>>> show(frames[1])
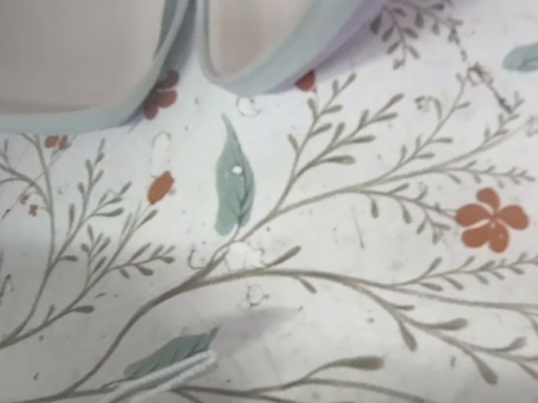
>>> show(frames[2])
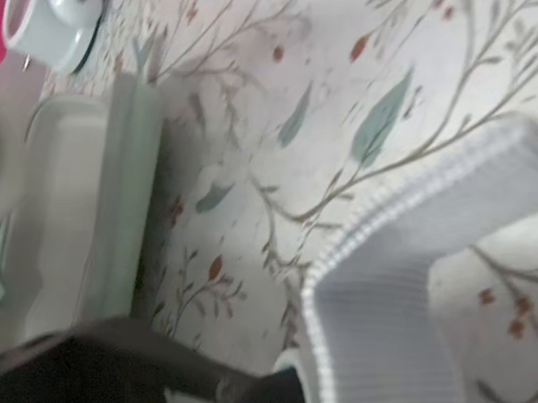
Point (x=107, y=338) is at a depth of 16.8cm.
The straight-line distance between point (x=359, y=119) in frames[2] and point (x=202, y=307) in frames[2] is 10.5cm.
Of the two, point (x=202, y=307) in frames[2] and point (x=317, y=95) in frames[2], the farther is point (x=202, y=307) in frames[2].
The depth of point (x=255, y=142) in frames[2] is 22.5cm.
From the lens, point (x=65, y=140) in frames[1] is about 18.3cm away.
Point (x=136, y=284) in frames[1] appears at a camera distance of 15.2cm.
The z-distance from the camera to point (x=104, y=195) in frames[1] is 16.8cm.
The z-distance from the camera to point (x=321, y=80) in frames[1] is 14.6cm.
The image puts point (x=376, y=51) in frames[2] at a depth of 17.5cm.
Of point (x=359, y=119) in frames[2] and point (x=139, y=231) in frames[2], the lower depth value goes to point (x=359, y=119) in frames[2].
